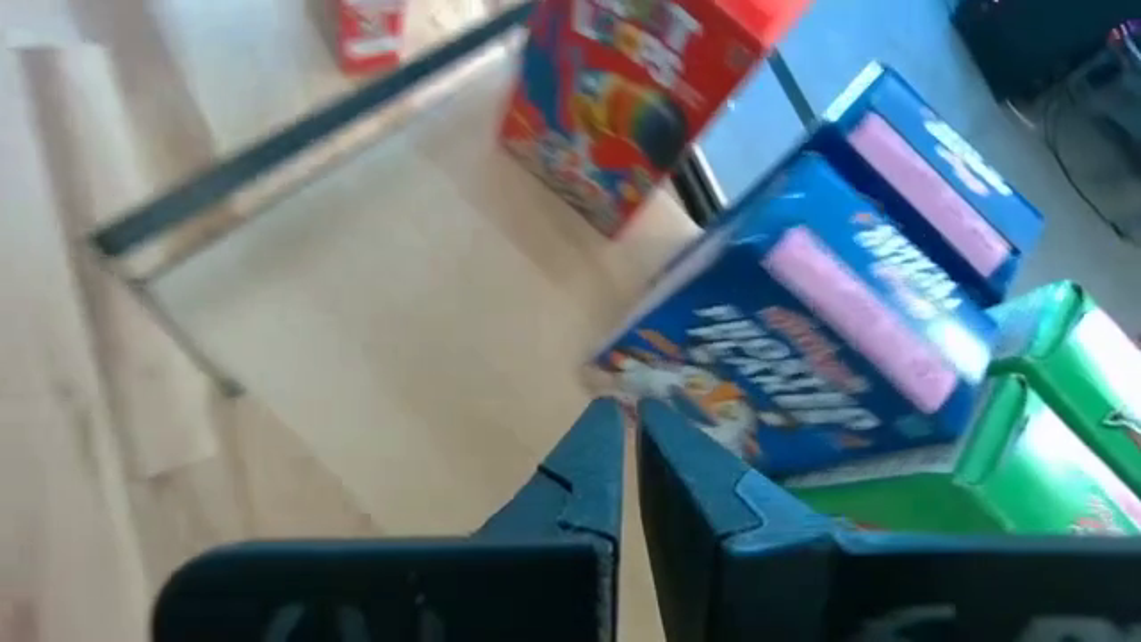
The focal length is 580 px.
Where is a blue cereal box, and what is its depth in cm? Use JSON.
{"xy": [897, 152], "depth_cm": 16.0}
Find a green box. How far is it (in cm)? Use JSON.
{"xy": [1063, 346], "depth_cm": 15.7}
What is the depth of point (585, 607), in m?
0.036
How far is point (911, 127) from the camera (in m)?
0.165
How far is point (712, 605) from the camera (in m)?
0.062
